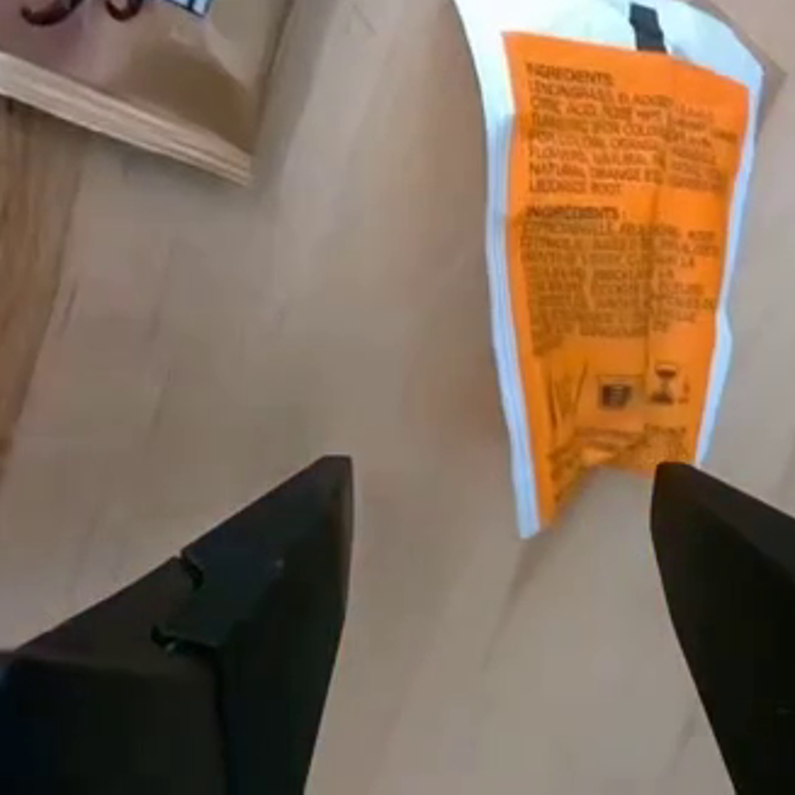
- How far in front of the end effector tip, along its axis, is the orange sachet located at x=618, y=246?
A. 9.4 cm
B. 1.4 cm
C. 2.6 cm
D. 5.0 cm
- C.
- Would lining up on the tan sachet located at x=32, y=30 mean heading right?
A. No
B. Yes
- A.
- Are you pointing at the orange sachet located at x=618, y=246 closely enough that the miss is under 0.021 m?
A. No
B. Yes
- A.
